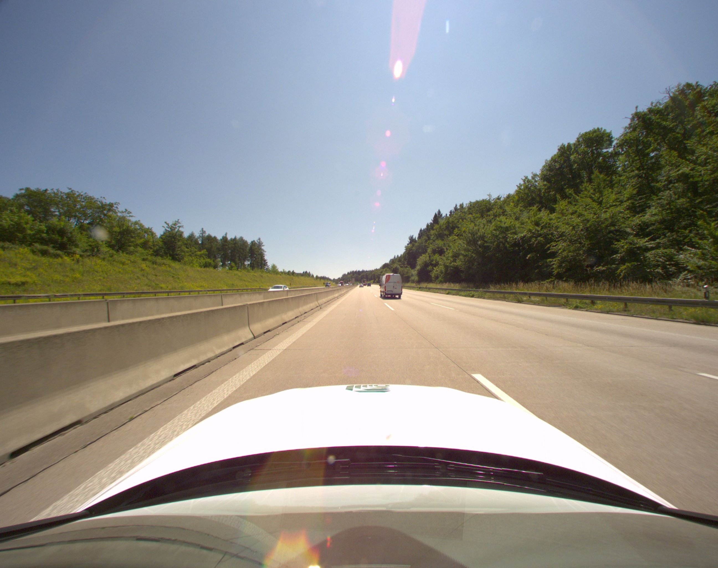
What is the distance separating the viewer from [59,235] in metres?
32.1

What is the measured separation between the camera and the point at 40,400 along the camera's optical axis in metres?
2.69

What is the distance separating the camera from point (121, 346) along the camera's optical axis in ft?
11.9

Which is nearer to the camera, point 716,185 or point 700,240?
point 700,240

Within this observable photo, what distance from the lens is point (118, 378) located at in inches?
139

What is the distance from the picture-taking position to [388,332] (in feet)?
29.4

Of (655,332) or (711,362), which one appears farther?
(655,332)

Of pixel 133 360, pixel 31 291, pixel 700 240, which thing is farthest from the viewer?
pixel 31 291

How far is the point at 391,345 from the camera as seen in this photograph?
698 centimetres

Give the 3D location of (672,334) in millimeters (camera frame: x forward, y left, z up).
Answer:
(8103, -9317, -1553)

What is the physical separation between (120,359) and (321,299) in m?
18.1

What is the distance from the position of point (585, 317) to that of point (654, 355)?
7839 millimetres

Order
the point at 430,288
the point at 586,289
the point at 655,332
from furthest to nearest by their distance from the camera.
1. the point at 430,288
2. the point at 586,289
3. the point at 655,332

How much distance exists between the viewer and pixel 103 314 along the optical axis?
7518 millimetres

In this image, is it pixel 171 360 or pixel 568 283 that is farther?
pixel 568 283

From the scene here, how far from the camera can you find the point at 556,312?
14.4 metres

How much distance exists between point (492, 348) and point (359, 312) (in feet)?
31.0

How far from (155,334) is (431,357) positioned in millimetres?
5095

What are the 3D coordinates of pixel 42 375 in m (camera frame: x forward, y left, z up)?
(2.74, 3.28, -0.93)

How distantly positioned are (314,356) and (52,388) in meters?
3.87

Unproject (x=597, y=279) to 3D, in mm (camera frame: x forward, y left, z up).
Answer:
(21365, -18528, 239)

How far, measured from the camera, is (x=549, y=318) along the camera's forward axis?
12186 millimetres

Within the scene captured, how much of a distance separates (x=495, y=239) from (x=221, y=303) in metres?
35.9
